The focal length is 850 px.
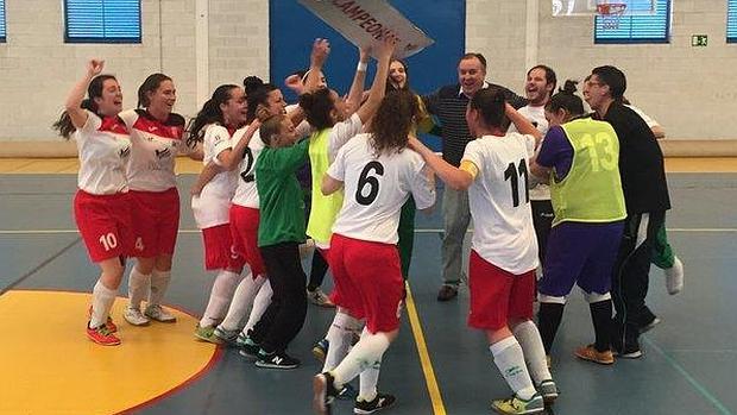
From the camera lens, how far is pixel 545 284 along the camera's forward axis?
5141 millimetres

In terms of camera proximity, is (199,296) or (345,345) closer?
(345,345)

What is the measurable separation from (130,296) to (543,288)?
9.94ft

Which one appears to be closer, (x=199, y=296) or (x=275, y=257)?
(x=275, y=257)

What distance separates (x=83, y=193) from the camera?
5.70 meters

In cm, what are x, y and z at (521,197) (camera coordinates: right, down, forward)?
(80, -5, 448)

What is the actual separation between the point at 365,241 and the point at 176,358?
5.87ft

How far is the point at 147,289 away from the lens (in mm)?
6605

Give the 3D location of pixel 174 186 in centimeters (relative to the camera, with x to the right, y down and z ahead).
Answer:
(-139, -15, 611)

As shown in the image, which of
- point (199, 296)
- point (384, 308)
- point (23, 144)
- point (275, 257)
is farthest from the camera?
point (23, 144)

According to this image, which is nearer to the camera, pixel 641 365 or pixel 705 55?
pixel 641 365

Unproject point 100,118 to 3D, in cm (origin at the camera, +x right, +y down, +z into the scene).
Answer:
(-179, -60, 570)

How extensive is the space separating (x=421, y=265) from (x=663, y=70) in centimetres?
1027

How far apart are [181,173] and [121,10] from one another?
4.07 m

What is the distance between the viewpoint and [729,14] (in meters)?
16.4

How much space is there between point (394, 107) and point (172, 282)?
12.4 feet

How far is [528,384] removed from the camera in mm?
4477

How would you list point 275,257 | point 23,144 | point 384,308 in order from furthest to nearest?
1. point 23,144
2. point 275,257
3. point 384,308

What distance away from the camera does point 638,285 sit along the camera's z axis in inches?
216

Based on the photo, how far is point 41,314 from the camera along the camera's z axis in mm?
6344

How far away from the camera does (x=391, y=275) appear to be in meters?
4.38

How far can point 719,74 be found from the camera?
1644 centimetres

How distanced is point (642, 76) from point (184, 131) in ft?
40.7
